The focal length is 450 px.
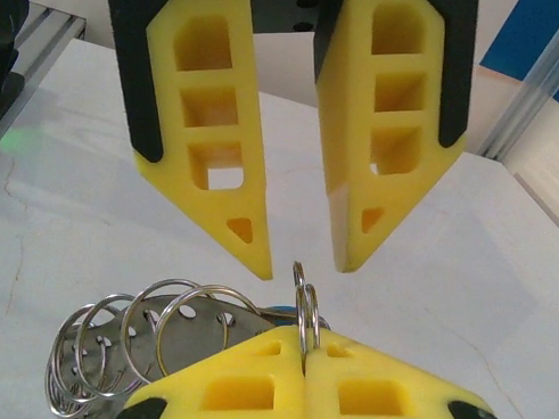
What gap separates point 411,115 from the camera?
0.301ft

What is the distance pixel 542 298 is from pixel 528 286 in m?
0.018

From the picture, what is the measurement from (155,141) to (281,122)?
0.508m

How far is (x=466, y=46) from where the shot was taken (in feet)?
0.290

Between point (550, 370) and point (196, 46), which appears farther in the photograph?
point (550, 370)

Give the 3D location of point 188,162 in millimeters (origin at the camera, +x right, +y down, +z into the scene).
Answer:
(-18, -9, 90)

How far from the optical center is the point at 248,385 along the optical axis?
0.074 m

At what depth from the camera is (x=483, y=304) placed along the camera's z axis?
0.431 meters

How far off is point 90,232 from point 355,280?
218mm

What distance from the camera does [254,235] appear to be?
9.4 centimetres

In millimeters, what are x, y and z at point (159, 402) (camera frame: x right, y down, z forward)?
(-17, 28, 66)

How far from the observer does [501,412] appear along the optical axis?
1.098ft

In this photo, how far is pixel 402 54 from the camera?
95 mm

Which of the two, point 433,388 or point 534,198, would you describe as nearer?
point 433,388

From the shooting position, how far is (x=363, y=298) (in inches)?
14.90

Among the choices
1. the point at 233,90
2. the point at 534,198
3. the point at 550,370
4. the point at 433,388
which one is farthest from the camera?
the point at 534,198

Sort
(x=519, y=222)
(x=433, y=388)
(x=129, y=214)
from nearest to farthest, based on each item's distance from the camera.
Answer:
(x=433, y=388)
(x=129, y=214)
(x=519, y=222)

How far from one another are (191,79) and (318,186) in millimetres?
413

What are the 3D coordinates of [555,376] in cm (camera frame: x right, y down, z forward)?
(24.3, 14.8, 38.8)

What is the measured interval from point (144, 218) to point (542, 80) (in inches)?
28.04

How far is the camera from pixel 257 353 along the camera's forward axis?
81mm

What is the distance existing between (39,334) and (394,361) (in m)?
0.245
